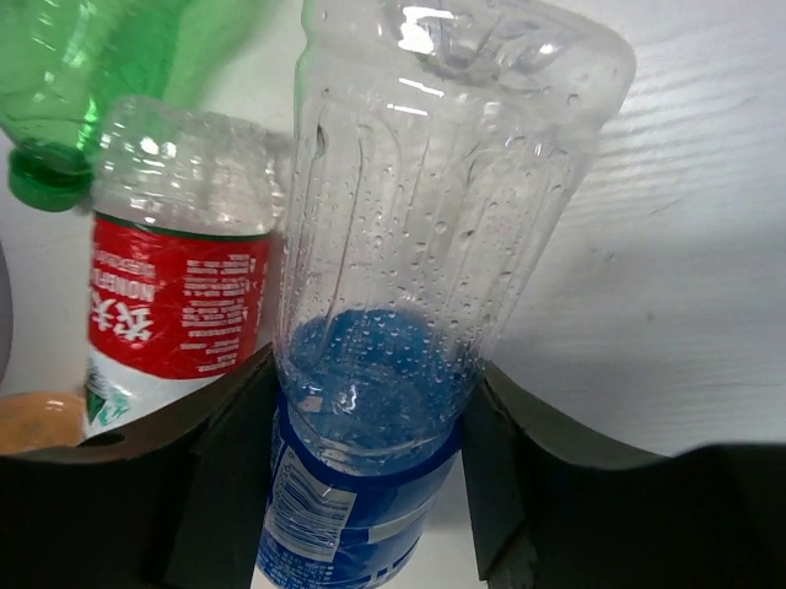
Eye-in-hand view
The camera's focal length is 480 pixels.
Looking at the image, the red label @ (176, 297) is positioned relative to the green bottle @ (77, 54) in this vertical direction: down.
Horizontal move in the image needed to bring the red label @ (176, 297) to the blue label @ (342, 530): right.
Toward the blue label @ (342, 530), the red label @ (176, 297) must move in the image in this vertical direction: down.
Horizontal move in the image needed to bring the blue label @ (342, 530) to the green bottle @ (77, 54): left.
